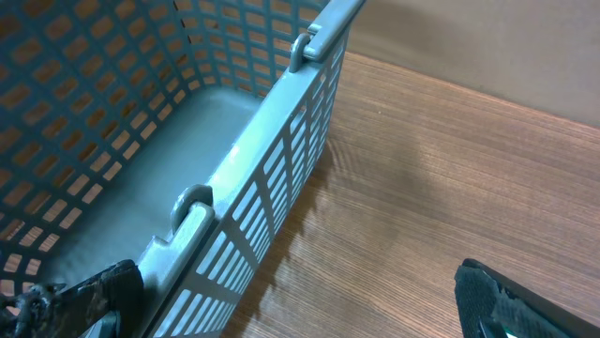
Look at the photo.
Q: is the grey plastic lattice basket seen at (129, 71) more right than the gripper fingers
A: No.
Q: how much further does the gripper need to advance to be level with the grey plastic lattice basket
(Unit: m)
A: Around 0.314 m.
